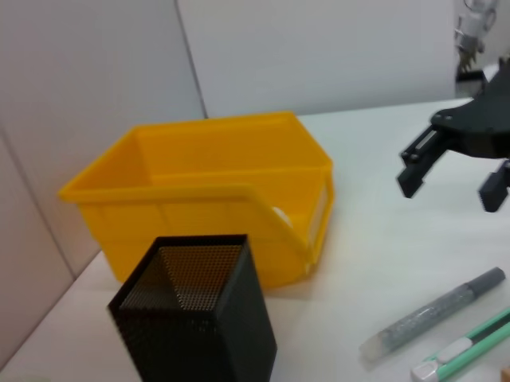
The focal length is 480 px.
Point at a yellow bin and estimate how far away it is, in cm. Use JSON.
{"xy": [252, 175], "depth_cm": 51.3}
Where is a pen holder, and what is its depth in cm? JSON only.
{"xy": [188, 312], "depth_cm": 27.5}
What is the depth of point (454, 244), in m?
0.436
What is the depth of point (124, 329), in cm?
29.9
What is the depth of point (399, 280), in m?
0.412
